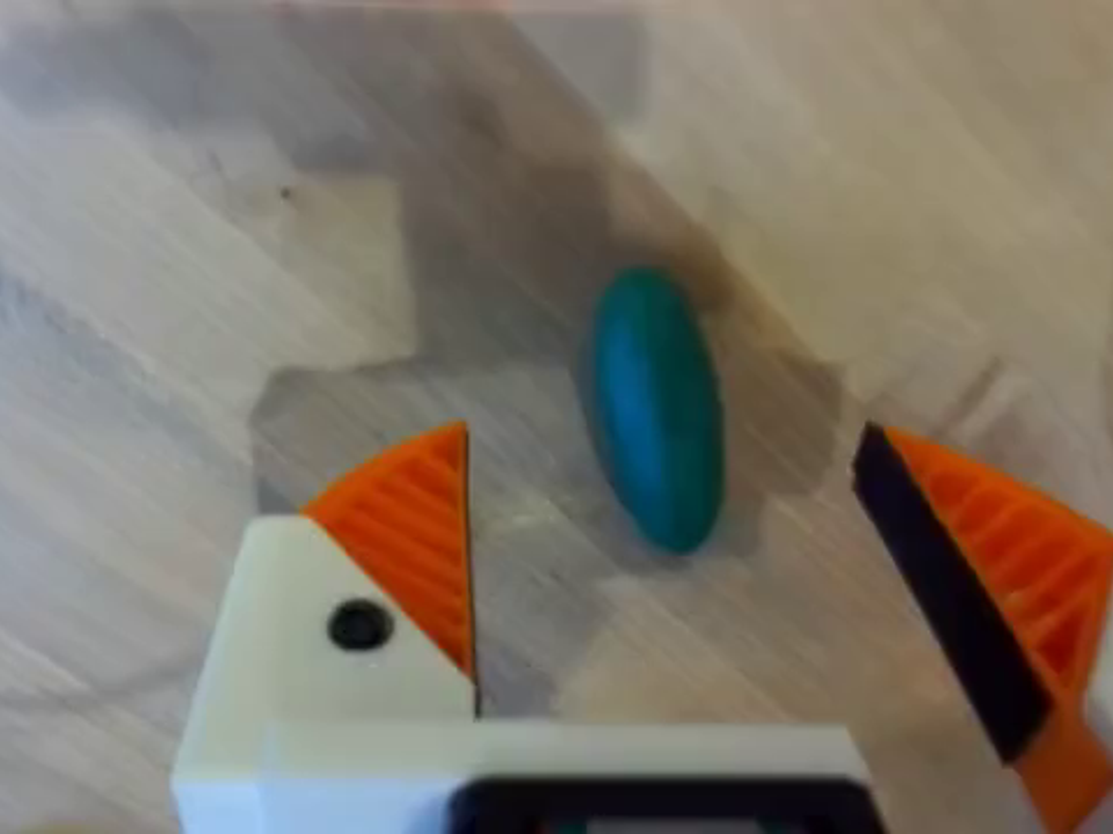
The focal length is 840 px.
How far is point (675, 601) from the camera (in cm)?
28.6
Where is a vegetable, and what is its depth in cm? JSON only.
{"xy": [655, 406], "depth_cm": 23.2}
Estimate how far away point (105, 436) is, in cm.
23.9
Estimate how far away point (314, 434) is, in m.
0.249
